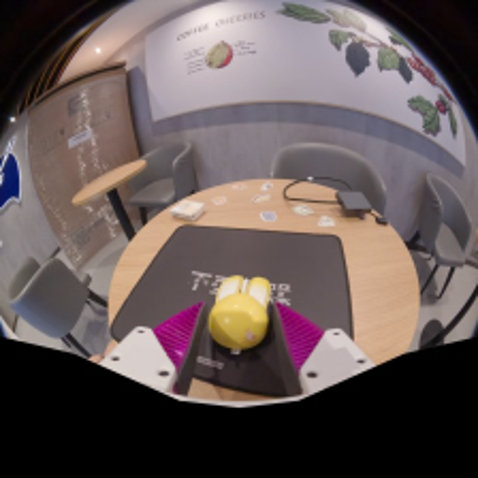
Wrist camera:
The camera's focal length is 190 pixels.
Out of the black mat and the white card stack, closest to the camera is the black mat.
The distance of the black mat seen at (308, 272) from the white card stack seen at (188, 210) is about 270 mm.
